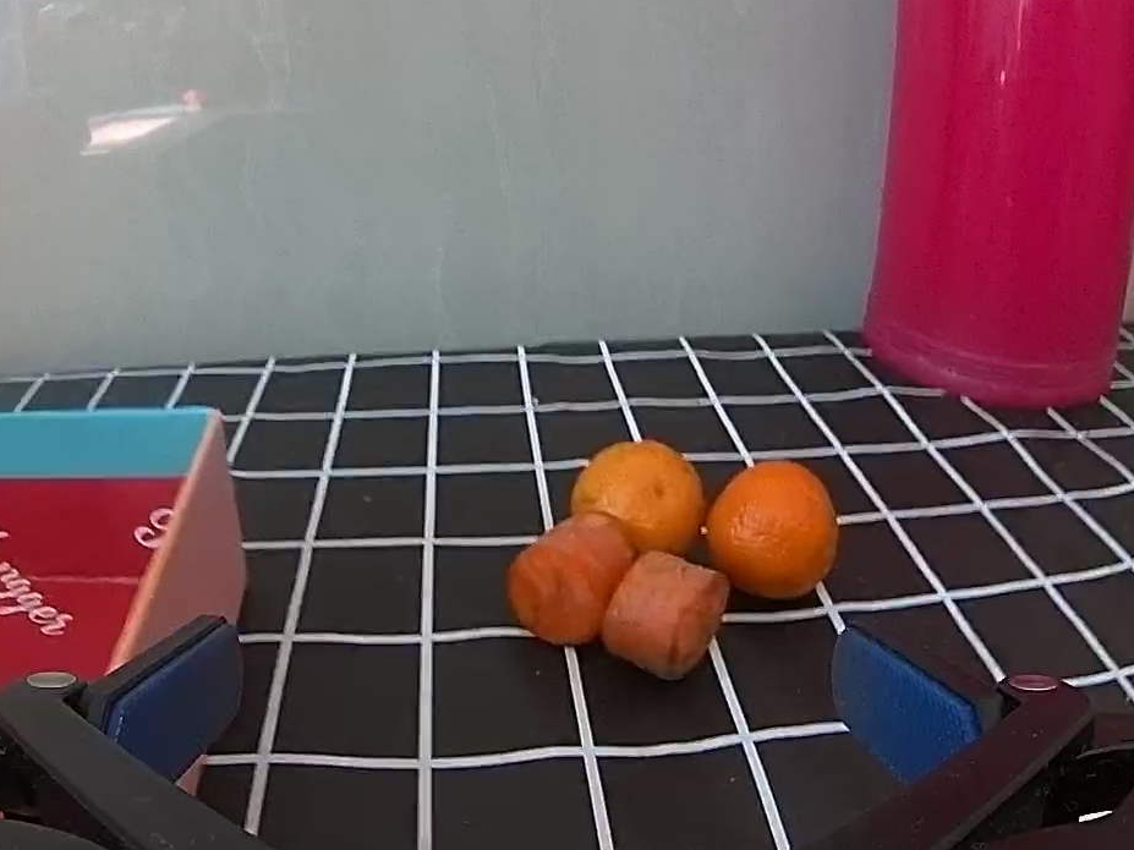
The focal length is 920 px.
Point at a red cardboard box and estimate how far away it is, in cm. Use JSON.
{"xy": [33, 541], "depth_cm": 24.8}
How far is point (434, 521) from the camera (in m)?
0.30
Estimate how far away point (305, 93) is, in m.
0.41
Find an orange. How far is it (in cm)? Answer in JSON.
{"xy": [773, 524], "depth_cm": 24.1}
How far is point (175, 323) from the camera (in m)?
0.45
